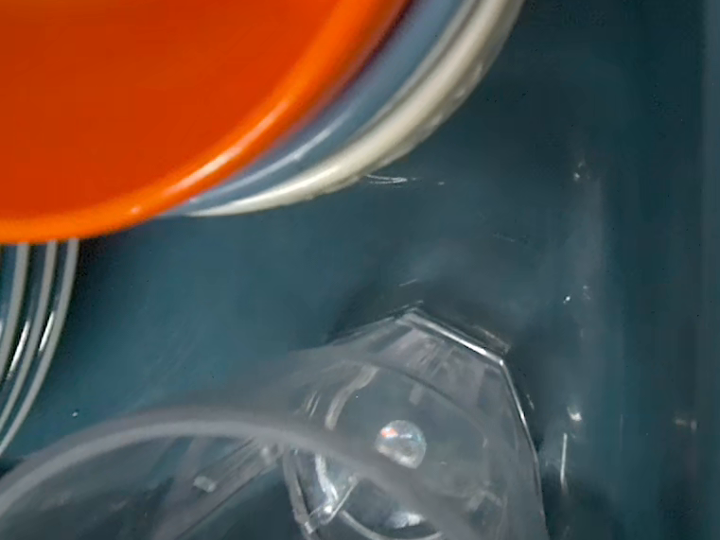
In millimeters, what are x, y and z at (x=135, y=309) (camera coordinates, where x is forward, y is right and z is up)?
(195, -56, -9)

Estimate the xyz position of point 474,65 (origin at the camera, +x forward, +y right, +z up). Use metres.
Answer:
(0.095, 0.018, 0.029)

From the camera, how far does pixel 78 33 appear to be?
10.3 cm

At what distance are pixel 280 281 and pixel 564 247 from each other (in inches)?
2.94

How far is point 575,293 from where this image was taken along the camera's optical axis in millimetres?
147

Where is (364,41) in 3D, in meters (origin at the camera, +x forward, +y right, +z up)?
(0.063, 0.001, 0.021)

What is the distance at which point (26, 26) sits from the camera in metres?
0.10

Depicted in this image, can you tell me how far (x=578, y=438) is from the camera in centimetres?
15.1

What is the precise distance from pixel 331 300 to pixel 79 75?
0.09 meters

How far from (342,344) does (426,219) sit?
0.119 feet

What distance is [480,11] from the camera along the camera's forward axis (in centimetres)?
8.6

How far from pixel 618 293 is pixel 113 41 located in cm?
10.7

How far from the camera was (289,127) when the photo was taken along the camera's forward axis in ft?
0.22

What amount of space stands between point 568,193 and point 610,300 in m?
0.03

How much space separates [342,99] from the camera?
0.07 m

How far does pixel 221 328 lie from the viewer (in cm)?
18.7

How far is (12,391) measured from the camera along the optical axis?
168 millimetres
